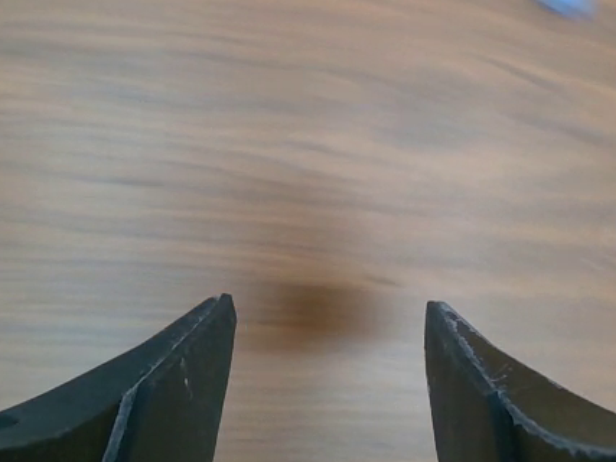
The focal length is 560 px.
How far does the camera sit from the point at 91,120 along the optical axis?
0.201m

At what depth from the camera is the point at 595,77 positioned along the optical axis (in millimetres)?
203

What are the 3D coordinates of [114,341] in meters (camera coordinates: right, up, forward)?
(-0.068, -0.039, 0.206)

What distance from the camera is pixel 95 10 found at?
19.9 centimetres

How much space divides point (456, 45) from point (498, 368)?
14.2 centimetres

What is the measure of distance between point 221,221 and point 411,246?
0.069m

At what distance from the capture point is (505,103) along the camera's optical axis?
203 mm

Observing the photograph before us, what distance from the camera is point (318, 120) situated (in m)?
0.202

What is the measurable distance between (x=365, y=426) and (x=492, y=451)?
0.138 meters

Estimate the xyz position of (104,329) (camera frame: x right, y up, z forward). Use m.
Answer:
(-0.071, -0.035, 0.205)

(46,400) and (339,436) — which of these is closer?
(46,400)

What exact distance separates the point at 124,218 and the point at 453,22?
0.451ft

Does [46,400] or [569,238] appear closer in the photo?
[46,400]

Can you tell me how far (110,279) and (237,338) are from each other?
4.9 centimetres

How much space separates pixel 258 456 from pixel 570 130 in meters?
0.168

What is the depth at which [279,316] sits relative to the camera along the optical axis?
20.6 cm

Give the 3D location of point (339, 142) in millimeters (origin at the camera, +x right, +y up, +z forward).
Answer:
(12, 32, 203)

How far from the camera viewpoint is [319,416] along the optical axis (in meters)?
0.208

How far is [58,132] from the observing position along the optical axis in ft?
0.660

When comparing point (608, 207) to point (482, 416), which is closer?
point (482, 416)

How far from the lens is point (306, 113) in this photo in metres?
0.202
